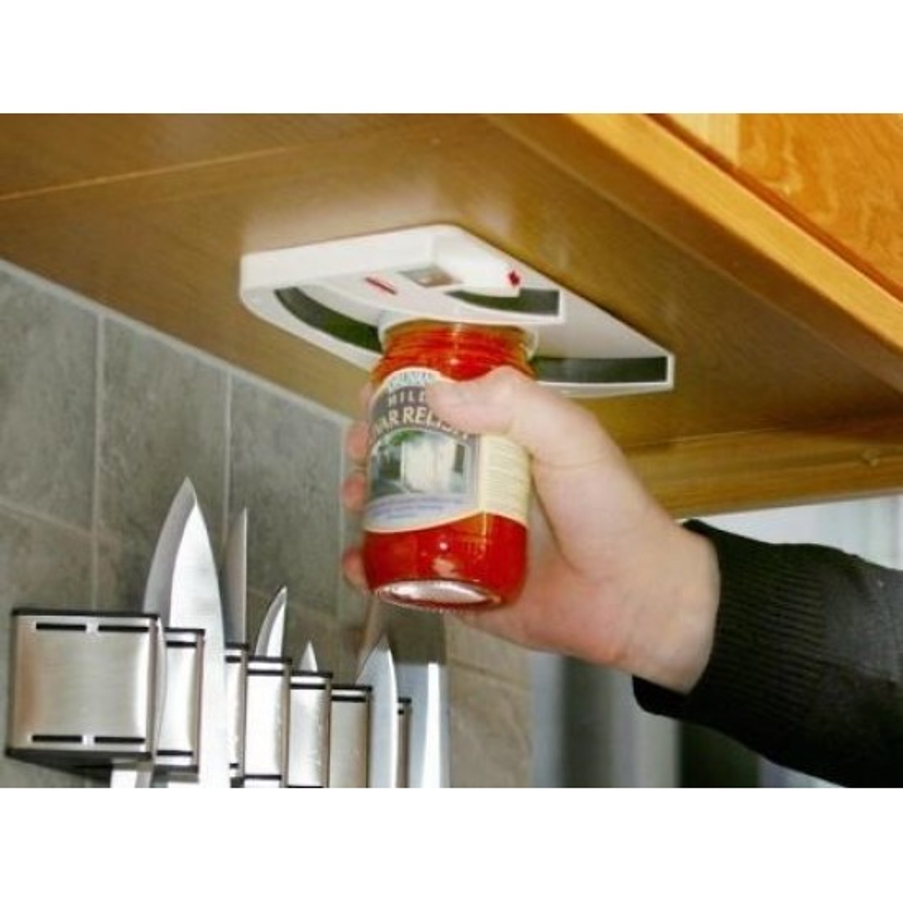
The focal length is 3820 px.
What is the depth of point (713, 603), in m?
1.686
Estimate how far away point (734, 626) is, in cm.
167.8
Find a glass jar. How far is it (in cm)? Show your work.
Position in the image: (442, 475)
Endpoints: (439, 324), (445, 606)
Span in pixels = √((445 − 439)² + (606 − 324)²) = 282 px
Actual span ≈ 10.9 cm
Depth = focal length × actual span / span in pixels = 3820 × 10.9 / 282 = 147.7 cm
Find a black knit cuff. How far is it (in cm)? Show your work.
Position in the image: (756, 646)
Endpoints: (734, 736), (779, 545)
Span in pixels = √((779 − 734)² + (736 − 545)²) = 196 px
Actual span ≈ 8.6 cm
Depth = focal length × actual span / span in pixels = 3820 × 8.6 / 196 = 167.6 cm
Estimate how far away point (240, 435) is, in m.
1.653
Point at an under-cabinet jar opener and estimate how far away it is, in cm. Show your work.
Position in the image: (447, 291)
Endpoints: (243, 261), (670, 353)
Span in pixels = √((670 − 243)² + (353 − 261)²) = 437 px
Actual span ≈ 17.2 cm
Depth = focal length × actual span / span in pixels = 3820 × 17.2 / 437 = 150.4 cm
